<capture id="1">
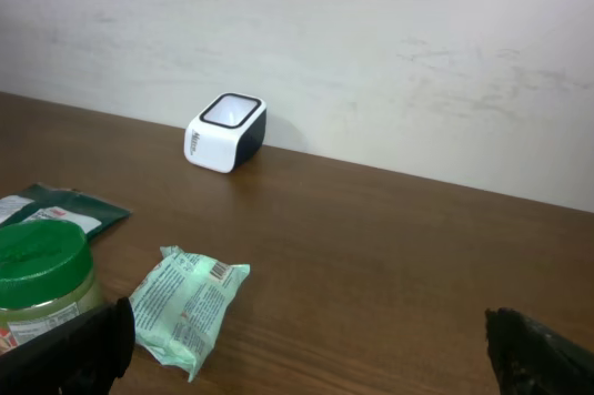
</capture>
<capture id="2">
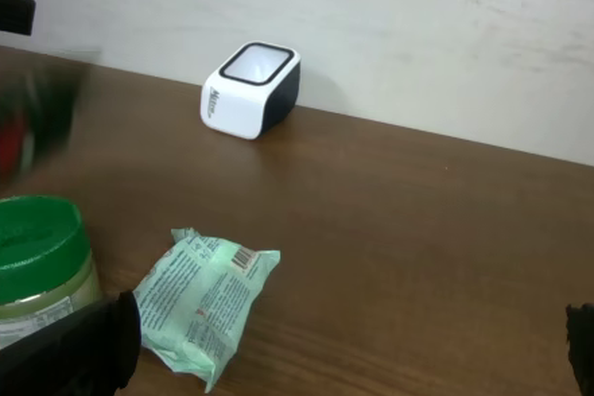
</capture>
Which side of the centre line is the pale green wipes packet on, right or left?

left

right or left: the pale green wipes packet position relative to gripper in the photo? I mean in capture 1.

left

